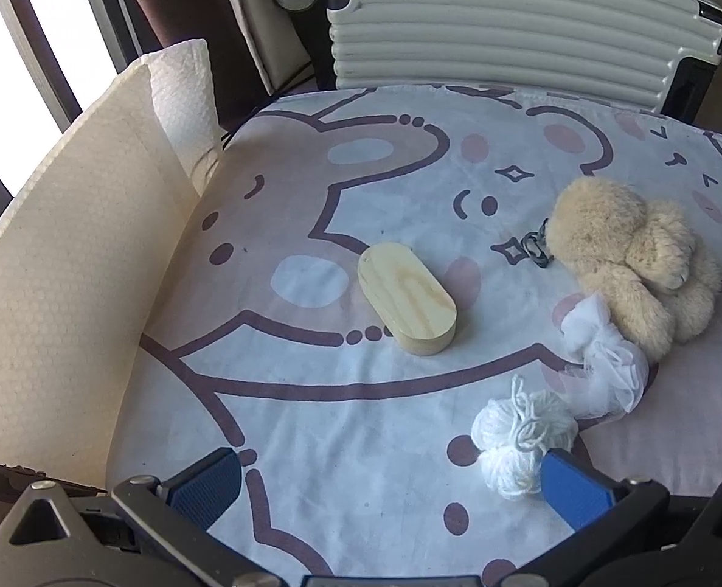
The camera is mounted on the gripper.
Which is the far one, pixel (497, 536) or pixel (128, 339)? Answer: Pixel (128, 339).
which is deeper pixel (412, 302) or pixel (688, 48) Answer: Pixel (688, 48).
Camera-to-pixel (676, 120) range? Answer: About 47.5 cm.
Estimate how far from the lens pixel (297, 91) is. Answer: About 55.5 cm.
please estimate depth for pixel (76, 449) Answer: About 29.0 cm.
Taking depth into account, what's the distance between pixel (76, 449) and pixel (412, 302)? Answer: About 28.3 cm.
